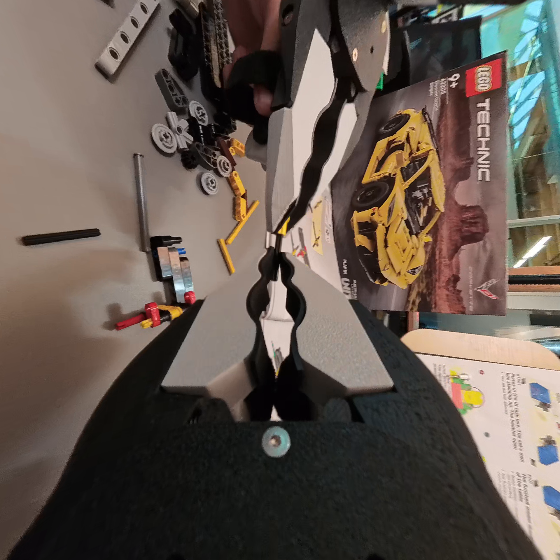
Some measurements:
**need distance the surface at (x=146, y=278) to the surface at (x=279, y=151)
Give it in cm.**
roughly 11.9cm

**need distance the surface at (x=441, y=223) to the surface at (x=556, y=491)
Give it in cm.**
roughly 40.2cm

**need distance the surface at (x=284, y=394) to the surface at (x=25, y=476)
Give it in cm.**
roughly 14.1cm

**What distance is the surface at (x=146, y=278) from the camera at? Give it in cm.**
Approximately 16.1cm.

